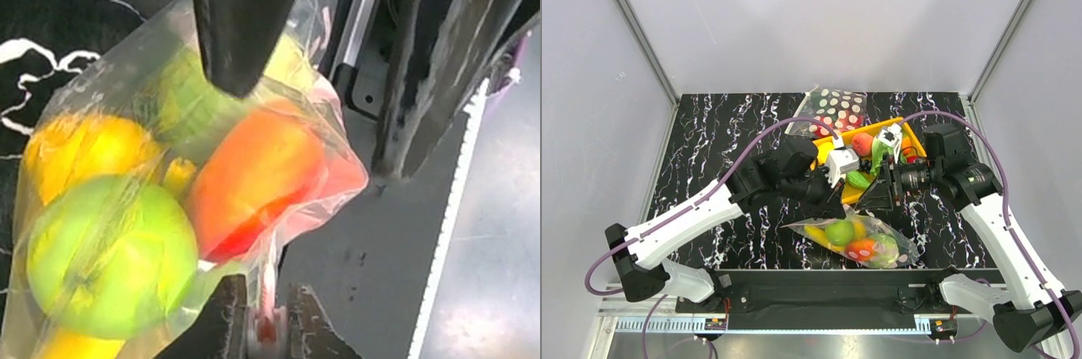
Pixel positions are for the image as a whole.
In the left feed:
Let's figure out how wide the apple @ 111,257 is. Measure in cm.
The apple @ 111,257: about 7.8cm.
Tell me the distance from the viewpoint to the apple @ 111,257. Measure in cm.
I'd say 26.2cm.
